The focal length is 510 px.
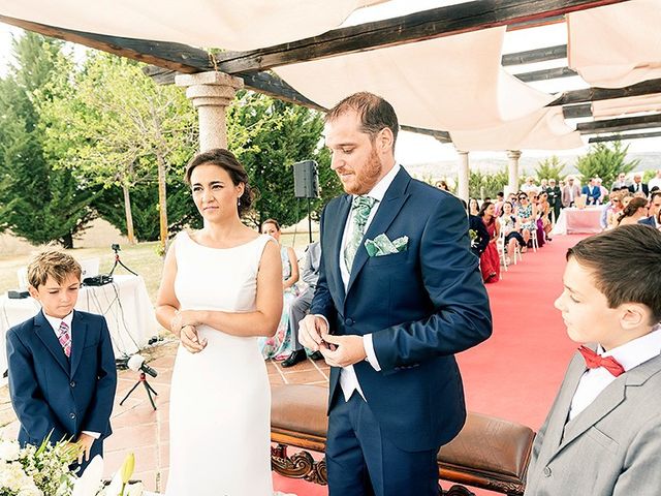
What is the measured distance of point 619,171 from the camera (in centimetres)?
2455

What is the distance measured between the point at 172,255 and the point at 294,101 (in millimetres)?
4325

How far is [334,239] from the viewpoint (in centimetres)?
182

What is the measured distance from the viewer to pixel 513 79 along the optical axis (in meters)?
5.48

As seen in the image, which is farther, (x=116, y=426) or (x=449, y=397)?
(x=116, y=426)

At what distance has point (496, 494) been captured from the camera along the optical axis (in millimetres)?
2914

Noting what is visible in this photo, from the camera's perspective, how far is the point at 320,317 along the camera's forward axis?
1747mm

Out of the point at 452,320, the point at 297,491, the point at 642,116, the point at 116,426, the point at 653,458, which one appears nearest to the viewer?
the point at 653,458

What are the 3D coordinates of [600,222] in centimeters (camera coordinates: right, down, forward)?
(826, -77, 1566)

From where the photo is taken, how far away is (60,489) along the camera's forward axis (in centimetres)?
114

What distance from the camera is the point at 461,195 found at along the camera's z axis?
1427 cm

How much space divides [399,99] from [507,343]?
2998 millimetres

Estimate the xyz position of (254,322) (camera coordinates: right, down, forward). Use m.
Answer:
(-0.32, 0.31, 2.14)

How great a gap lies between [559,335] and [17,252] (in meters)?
17.3

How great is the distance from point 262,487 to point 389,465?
35.2 inches

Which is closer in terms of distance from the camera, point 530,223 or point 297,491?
point 297,491

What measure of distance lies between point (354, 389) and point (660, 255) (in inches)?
39.5

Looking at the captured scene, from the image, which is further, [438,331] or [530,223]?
[530,223]

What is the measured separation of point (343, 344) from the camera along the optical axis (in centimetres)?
156

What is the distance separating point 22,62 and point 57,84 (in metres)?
2.49

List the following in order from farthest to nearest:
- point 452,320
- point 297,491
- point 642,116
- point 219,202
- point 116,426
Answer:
point 642,116
point 116,426
point 297,491
point 219,202
point 452,320

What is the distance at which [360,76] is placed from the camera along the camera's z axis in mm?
5160

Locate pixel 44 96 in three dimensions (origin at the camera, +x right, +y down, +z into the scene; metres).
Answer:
(-9.34, -4.95, 16.75)
